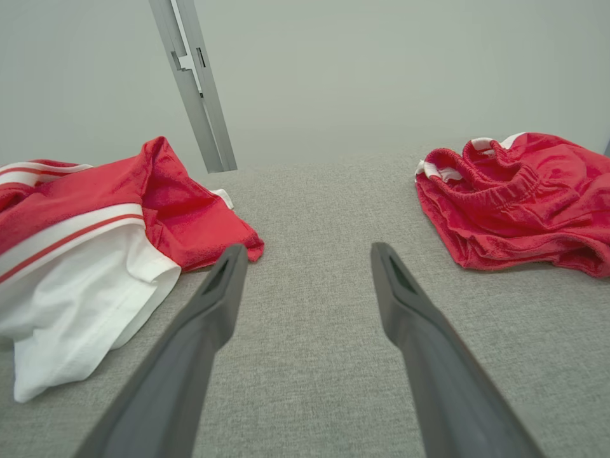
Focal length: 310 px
Between the point at (347, 98) and the point at (139, 164), which is further from where the shot was taken? Format: JSON
=> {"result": "point at (347, 98)"}
is the camera less than 370 mm away from the point at (304, 114)
Format: JSON
=> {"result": false}
Find the distance between the point at (61, 229) and the camera. Use millimetres. Format: JSON
=> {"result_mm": 194}
how far away is the point at (208, 77) from the camera in this shot
Use millimetres. Format: JSON
=> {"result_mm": 635}
Is the point at (474, 341) in excess of 280 mm from the lens? Format: JSON
=> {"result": false}
